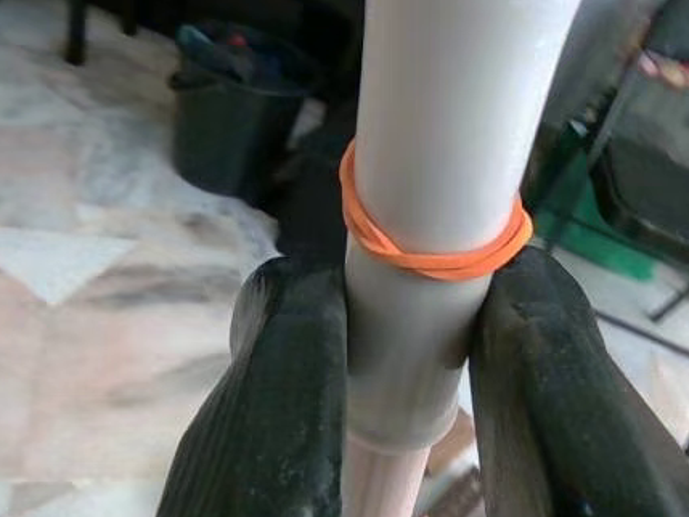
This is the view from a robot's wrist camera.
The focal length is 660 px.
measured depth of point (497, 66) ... 6.3 cm
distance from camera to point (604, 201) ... 102.3 cm
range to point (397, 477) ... 11.4 cm
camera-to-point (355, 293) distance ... 8.6 cm
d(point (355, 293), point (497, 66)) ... 3.5 cm
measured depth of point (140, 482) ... 84.8 cm
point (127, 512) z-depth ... 81.8 cm
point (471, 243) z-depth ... 7.6 cm
